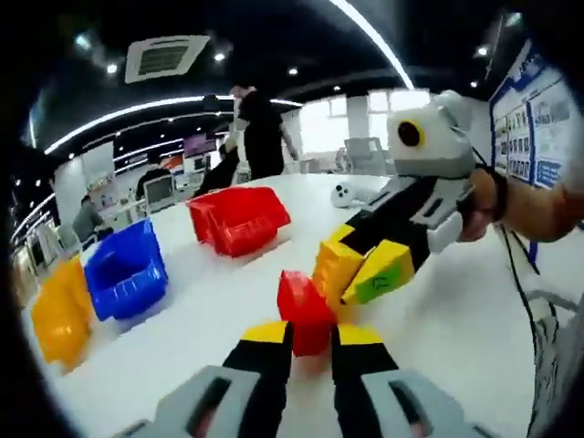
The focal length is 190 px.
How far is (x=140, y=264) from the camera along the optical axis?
0.794 ft

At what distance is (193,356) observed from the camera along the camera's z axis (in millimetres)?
119

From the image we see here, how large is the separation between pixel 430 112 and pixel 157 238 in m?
0.54

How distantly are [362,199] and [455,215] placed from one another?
326 mm

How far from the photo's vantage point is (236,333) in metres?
0.15

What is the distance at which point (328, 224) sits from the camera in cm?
35.4

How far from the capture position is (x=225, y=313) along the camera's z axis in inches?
6.64

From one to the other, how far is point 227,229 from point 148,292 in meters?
0.14

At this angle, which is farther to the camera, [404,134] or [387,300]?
[387,300]

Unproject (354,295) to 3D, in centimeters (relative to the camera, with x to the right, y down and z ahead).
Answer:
(2.9, 3.6, 10.8)

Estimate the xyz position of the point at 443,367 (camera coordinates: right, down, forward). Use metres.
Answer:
(0.100, 0.097, 0.088)

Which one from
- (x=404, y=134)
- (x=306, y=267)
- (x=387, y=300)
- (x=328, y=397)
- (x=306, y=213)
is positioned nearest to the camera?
(x=328, y=397)

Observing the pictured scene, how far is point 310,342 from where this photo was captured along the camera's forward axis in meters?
0.10

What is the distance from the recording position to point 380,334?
0.13 meters

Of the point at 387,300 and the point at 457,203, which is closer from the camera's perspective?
the point at 457,203

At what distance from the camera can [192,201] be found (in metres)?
0.32

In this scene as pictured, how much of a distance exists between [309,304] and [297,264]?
12.8 centimetres

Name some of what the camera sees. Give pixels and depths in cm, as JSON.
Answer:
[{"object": "white table", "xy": [219, 301], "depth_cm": 18.5}, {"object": "joined blocks", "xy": [315, 297], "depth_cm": 11.9}]
